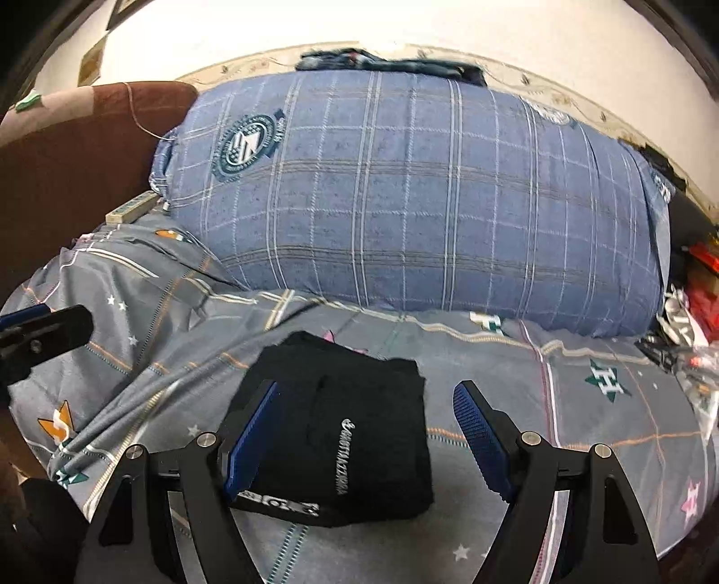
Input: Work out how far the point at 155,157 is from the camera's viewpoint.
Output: 48.1 cm.
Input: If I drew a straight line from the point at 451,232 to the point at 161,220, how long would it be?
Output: 58.0 cm.
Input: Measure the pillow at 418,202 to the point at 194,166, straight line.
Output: 46.3 cm.
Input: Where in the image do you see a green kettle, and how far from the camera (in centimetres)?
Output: Not in the image.
